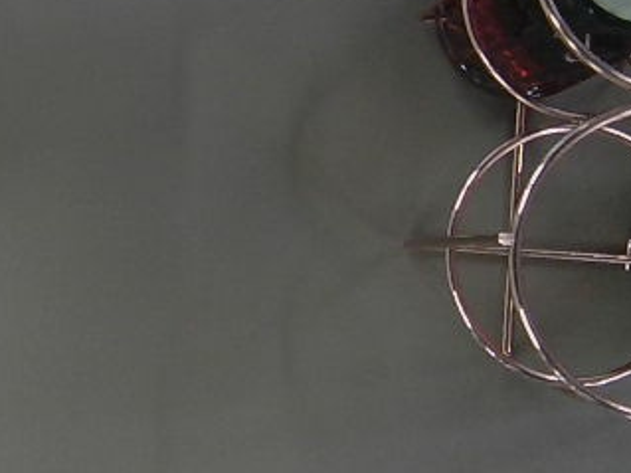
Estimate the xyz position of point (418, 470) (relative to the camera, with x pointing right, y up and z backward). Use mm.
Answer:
(39, -91, -371)

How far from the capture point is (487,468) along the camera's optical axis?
1.230ft

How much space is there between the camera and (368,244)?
0.368 metres

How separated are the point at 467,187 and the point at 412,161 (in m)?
0.024

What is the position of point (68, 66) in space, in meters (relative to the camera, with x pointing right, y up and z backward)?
(-0.097, 0.067, -0.350)

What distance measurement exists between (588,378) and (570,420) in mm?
18

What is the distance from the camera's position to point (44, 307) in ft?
1.142

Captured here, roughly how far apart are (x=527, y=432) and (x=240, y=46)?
7.44 inches

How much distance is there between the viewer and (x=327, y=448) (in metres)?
0.365

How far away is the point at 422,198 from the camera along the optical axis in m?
0.372

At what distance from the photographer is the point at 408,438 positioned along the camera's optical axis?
0.370 m

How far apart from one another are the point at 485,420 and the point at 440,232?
7.5cm

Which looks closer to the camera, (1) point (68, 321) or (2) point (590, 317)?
(1) point (68, 321)

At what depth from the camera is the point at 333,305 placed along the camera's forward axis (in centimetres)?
36.6

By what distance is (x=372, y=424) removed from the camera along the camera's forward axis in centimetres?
36.8

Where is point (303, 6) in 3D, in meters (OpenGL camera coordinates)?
(-0.005, 0.091, -0.365)

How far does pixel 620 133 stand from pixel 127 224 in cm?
19.6

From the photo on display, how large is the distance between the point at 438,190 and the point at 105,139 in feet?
0.436

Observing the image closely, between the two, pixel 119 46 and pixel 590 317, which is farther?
pixel 590 317

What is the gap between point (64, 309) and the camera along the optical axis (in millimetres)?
349

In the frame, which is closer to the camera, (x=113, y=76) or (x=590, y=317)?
(x=113, y=76)
